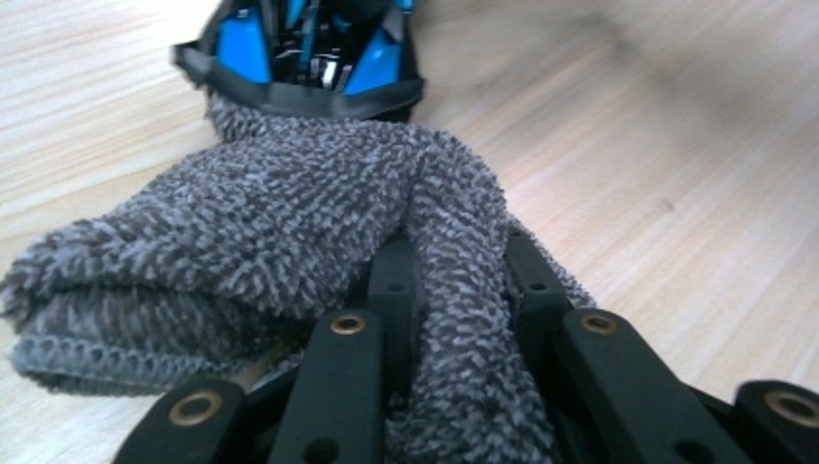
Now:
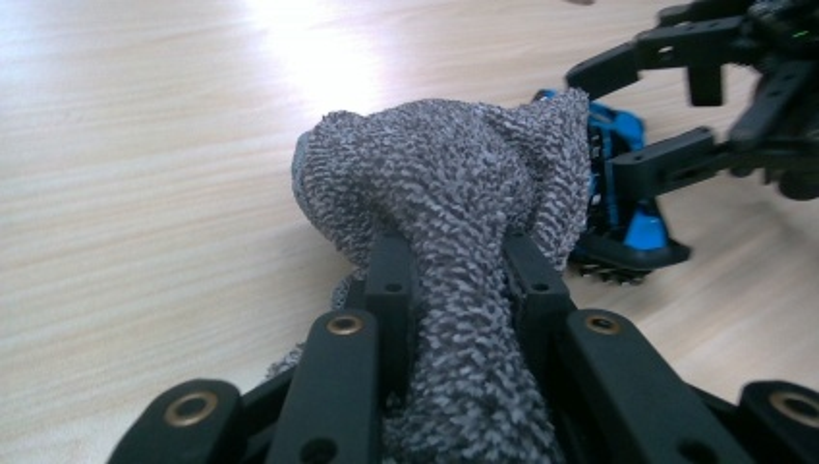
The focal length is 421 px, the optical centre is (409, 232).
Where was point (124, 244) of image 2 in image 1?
out of view
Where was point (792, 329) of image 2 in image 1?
[601, 172]
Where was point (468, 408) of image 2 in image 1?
moved
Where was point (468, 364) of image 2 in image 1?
moved
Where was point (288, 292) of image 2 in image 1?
out of view
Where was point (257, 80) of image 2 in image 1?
out of view
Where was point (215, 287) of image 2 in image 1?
out of view
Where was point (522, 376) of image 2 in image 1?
on the gripper
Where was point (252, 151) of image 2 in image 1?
out of view
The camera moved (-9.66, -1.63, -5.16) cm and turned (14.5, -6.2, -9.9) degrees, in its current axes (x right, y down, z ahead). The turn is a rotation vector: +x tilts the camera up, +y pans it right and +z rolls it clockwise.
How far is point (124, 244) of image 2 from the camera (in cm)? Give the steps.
In image 1: out of view, so can't triangulate
Depth ≈ 17.3 cm
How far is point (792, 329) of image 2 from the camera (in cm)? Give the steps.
In image 1: (601, 172)
Lens distortion: small
Corrected for the turn = (601, 172) rotated by (-14.5, 6.2, 9.9) degrees = (659, 319)
Shift in x = 659 − 792 = -133 px
Pixels from centre = 659 − 409 = 250 px
Depth = (focal length × move right − pixels from centre × move ahead) ÷ shift = (421 × (-9.66) − 250 × (-5.16)) ÷ (-133) = (-4066.86 − (-1290)) ÷ (-133) = -2776.86 ÷ (-133) = 20.9 cm
